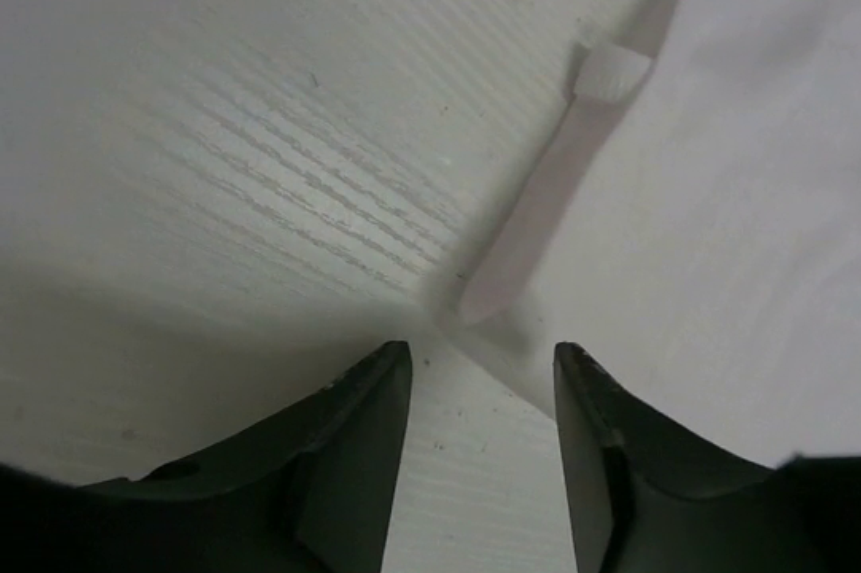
> Work out how far left or right the white garment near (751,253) is from the claw. Tell me briefly.
107 mm right, approximately.
> Would moving the gripper 100 mm in its pointing direction leave it still before the white garment?
Nope
